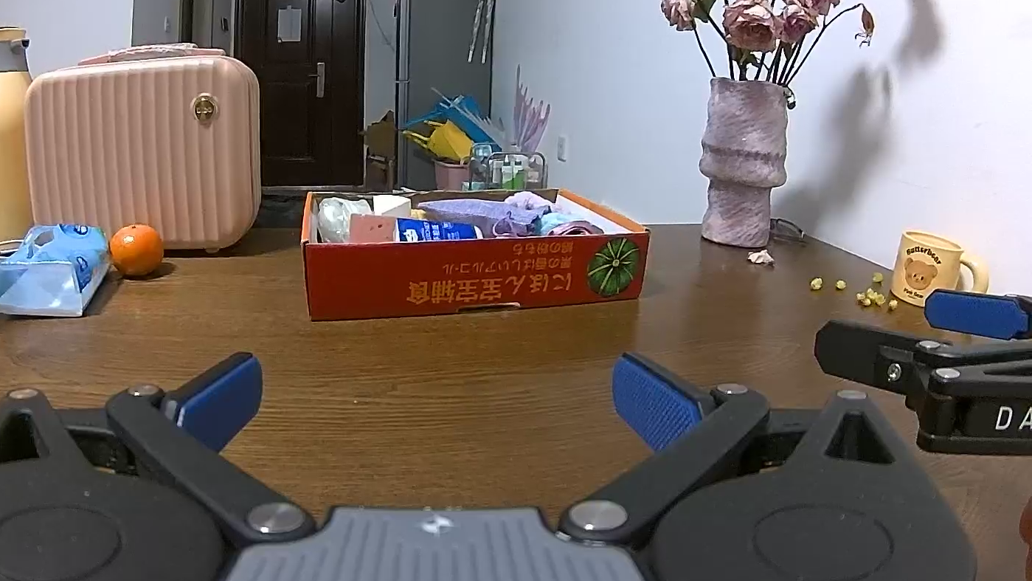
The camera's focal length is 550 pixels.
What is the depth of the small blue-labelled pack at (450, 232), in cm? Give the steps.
Physical size ~ 7.9 cm
Edges: (396, 229), (481, 235)
Apparent size = sqrt((481 - 396)**2 + (235 - 229)**2) = 85 px
Distance = focal length * physical size / apparent size = 550 * 7.9 / 85 = 51.1 cm
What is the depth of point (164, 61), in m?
0.57
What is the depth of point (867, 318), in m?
0.46
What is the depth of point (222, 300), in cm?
50.0
